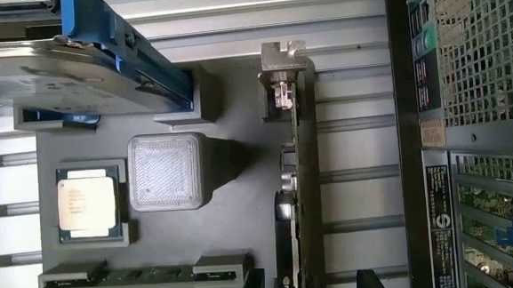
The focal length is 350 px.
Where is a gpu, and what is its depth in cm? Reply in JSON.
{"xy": [285, 260], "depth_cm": 19.0}
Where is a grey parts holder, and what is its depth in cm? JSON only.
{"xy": [231, 221], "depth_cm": 26.2}
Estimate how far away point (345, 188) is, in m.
0.267
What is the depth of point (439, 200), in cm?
24.7
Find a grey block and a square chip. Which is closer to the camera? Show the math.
Grey block: pixel (164, 172), depth ≈ 12.6 cm
Square chip: pixel (87, 203), depth ≈ 25.0 cm
Depths: 12.6 < 25.0
Answer: grey block
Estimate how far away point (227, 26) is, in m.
0.271
